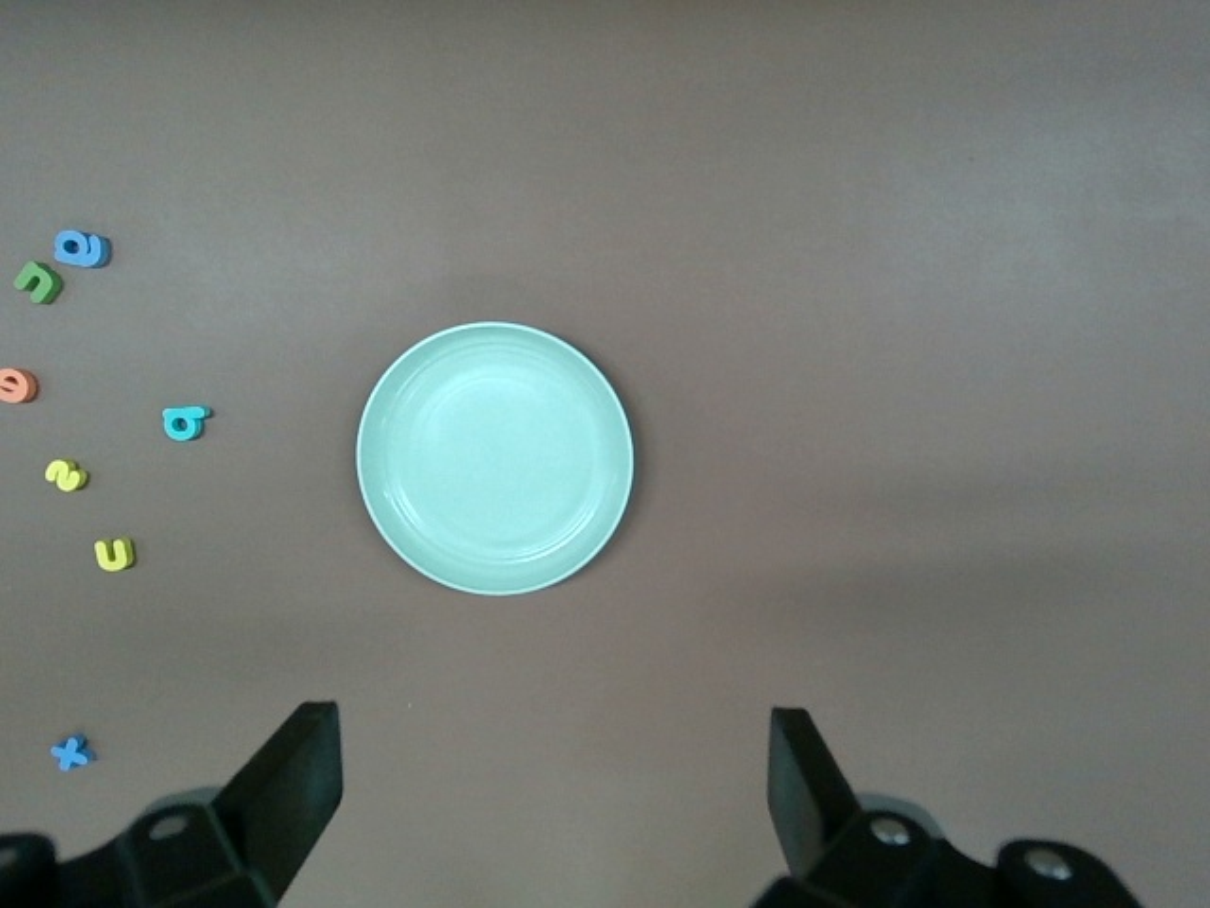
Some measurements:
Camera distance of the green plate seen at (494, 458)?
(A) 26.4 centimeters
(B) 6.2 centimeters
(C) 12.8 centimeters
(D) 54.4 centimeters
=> (D) 54.4 centimeters
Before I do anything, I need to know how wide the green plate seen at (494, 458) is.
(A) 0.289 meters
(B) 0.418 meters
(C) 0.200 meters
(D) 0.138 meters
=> (C) 0.200 meters
